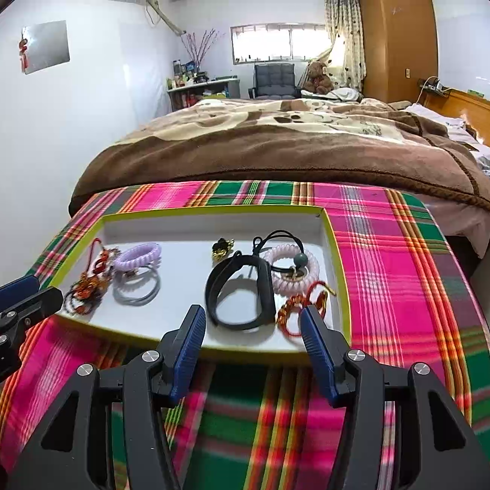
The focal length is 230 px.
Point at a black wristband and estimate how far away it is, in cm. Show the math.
Location: (226, 267)
Edges: (205, 295), (272, 286)
Span in the image = sqrt((272 - 205)^2 + (295 - 286)^2) = 68 px
Actual span: about 5.4 cm
Distance from the camera = focal length * actual span / span in the image = 230 * 5.4 / 68 = 18.3 cm
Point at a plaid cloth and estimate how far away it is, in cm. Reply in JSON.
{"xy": [268, 432], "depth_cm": 11.4}
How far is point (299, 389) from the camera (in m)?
0.134
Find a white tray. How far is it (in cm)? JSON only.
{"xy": [187, 233], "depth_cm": 26.0}
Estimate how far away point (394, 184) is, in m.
0.532
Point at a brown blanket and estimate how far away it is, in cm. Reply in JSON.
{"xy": [306, 140], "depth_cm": 67.0}
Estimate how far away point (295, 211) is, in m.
0.234
